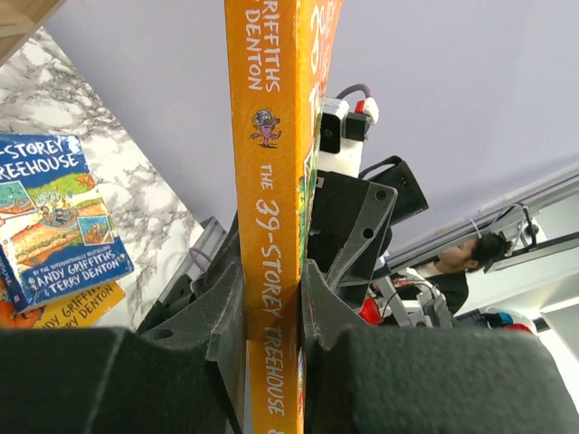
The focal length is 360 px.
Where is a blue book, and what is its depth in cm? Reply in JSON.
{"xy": [63, 249], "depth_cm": 39.8}
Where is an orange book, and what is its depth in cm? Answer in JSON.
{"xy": [280, 41], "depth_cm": 8.4}
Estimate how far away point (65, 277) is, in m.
0.39
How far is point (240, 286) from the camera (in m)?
0.11
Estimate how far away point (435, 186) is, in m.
0.75
